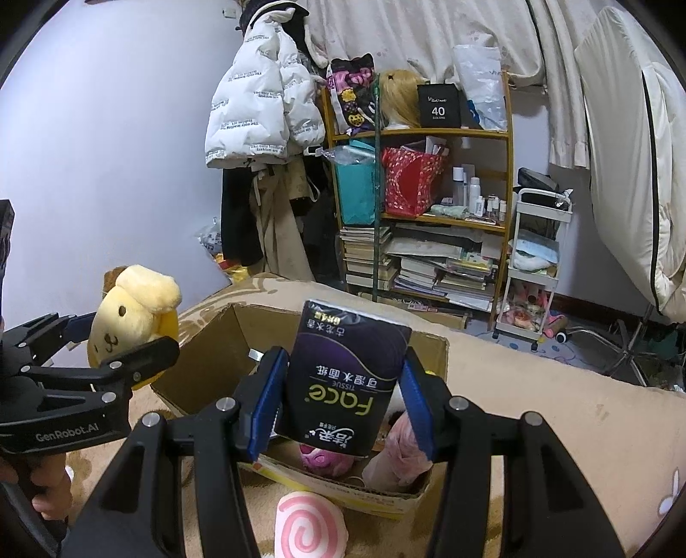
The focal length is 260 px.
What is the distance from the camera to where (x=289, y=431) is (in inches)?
3.99

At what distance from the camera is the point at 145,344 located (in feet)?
0.373

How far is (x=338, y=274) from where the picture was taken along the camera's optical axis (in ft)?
4.174

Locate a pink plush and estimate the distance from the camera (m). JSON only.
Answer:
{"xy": [322, 459], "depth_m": 0.194}

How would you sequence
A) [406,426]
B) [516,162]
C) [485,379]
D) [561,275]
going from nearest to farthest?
[406,426] → [485,379] → [516,162] → [561,275]

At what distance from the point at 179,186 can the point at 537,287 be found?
170.2 centimetres

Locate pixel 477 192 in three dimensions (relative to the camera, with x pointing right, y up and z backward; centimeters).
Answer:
(51.1, 34.5, -85.7)

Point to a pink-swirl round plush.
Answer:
(309, 528)

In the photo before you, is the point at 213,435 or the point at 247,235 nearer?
the point at 213,435

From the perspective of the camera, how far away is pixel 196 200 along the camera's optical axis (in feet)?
3.656

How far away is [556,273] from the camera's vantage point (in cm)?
67.4

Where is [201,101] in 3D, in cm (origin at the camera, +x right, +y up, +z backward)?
(-71.3, 93.5, -96.8)

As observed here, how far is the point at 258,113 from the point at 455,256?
0.874 m

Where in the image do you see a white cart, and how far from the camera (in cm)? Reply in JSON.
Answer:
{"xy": [533, 277], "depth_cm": 73.0}

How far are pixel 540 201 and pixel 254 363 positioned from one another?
87.1 centimetres

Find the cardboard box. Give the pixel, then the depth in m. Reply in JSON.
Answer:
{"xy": [206, 356], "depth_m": 0.262}

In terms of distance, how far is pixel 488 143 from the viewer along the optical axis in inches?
33.85

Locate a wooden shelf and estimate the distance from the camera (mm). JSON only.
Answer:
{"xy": [446, 221], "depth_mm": 864}

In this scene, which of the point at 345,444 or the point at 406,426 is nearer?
the point at 345,444

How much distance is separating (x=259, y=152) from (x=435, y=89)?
63.7cm

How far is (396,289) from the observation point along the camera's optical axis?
3.641 ft

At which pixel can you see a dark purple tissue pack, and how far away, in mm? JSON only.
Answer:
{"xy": [343, 377], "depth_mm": 102}

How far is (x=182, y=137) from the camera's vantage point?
968mm
